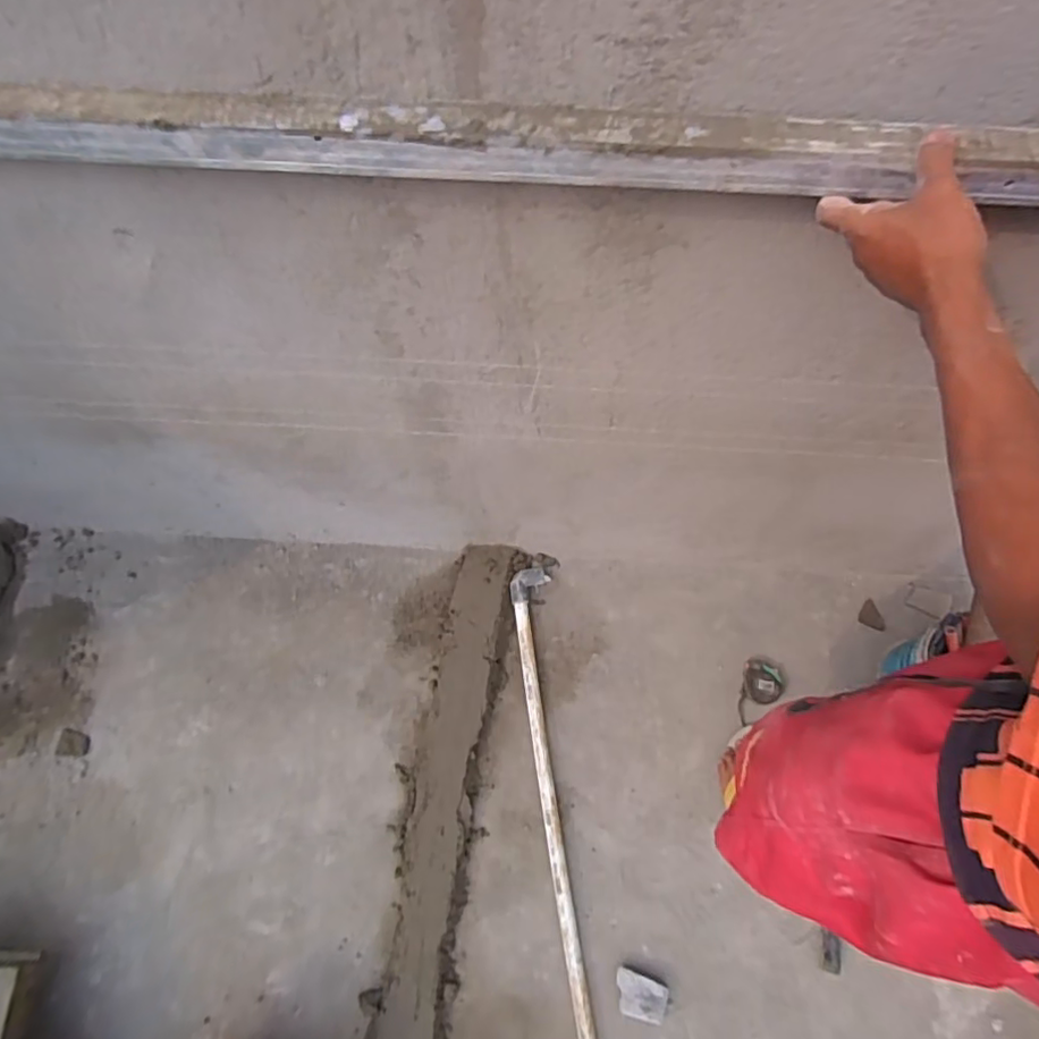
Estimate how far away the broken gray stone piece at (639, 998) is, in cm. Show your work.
Edges: (642, 969), (642, 1023)
Real size ≈ 8.6 cm
Size in the image = 1023 − 969 = 54 px
Focal length ≈ 640 px
Distance from the camera = focal length × real size / size in the image = 640 × 8.6 / 54 = 101.9 cm
